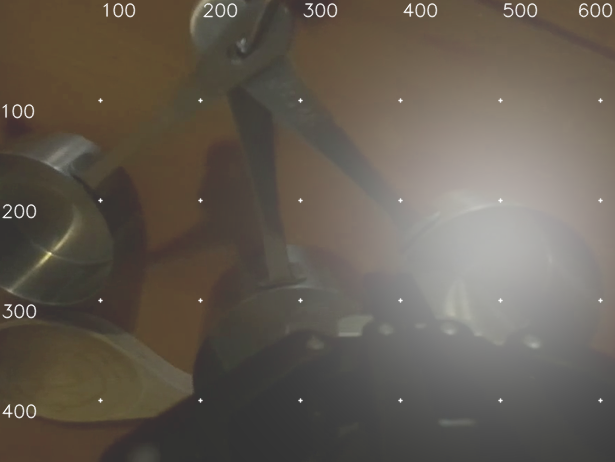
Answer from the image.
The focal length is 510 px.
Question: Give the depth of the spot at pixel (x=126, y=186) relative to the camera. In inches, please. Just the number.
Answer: 8.1

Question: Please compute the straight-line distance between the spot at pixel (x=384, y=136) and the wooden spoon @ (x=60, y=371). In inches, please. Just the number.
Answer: 7.1

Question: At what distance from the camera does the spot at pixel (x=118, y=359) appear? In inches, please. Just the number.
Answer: 9.1

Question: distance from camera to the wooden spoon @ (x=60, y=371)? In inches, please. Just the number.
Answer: 9.2

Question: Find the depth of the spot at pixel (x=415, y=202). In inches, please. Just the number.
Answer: 8.9

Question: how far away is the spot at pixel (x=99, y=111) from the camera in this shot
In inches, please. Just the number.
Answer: 7.7

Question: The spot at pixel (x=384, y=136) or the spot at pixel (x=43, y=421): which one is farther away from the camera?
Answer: spot at pixel (x=43, y=421)

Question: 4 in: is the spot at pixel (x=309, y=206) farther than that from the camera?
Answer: yes

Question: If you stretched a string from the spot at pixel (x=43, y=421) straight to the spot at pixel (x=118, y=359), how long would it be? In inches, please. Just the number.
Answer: 2.3

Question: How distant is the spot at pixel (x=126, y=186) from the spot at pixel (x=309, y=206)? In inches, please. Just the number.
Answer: 3.0

